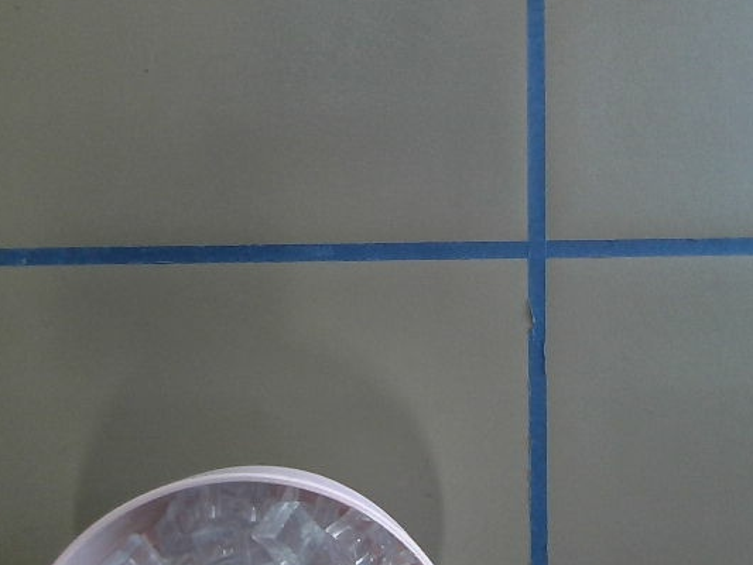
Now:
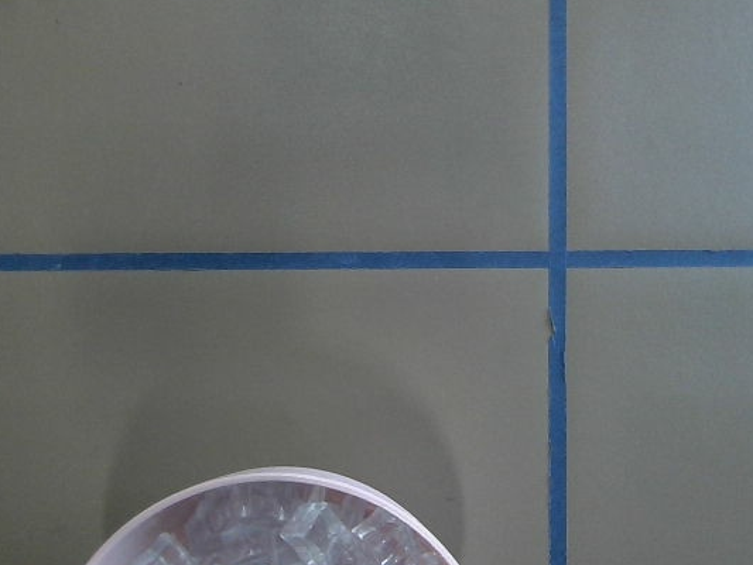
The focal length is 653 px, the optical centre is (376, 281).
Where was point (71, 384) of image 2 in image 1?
[38, 383]
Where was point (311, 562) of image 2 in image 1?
[284, 563]
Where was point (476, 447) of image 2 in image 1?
[455, 441]
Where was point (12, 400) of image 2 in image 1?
out of view
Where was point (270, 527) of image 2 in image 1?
[242, 528]
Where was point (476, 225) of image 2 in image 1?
[454, 215]
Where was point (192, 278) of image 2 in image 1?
[162, 272]
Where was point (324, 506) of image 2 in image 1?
[296, 505]
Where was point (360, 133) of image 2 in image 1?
[334, 121]
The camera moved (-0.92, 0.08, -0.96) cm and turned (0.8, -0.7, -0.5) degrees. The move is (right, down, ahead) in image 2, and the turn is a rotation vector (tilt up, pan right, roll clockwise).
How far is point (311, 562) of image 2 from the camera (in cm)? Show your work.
Match in image 1: (284, 563)
Lens distortion: small
With the camera's turn undone = (284, 563) rotated by (-0.8, 0.7, 0.5) degrees = (289, 573)
Shift in x = 289 − 311 = -22 px
Pixels from centre = 289 − 376 = -87 px
Depth = (focal length × move right − pixels from centre × move ahead) / shift = (653 × (-0.92) − (-87) × (-0.96)) / (-22) = (-600.76 − 83.52) / (-22) = -684.28 / (-22) = 31.1 cm
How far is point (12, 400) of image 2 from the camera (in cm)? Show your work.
Match in image 1: out of view, so can't triangulate
Estimated depth ≈ 37.9 cm
